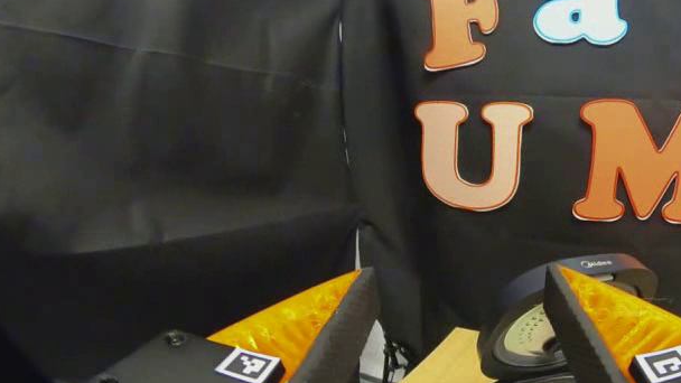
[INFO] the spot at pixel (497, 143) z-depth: 78.9 cm
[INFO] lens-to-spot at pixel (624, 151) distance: 58.8 cm
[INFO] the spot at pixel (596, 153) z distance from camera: 63.3 cm
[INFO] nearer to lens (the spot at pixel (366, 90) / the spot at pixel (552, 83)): the spot at pixel (552, 83)
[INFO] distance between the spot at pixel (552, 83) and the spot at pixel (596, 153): 21.6 cm
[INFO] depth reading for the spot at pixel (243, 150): 78.2 cm
